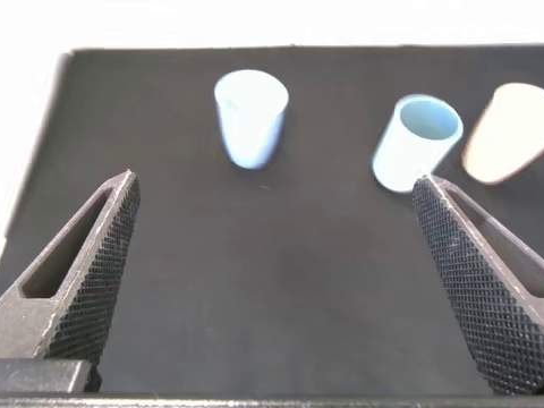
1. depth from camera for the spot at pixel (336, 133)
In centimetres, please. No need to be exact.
Roughly 53 centimeters.
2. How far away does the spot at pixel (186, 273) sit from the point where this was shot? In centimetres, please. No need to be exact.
Roughly 40 centimeters.
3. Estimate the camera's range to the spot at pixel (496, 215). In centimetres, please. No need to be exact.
Roughly 47 centimeters.
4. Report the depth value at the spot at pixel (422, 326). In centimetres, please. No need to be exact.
Roughly 38 centimeters.
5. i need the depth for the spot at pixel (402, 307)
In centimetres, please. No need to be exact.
Roughly 39 centimeters.
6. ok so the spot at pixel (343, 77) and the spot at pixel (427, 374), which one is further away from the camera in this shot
The spot at pixel (343, 77).
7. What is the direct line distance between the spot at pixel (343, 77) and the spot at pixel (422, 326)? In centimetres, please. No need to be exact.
Roughly 40 centimeters.
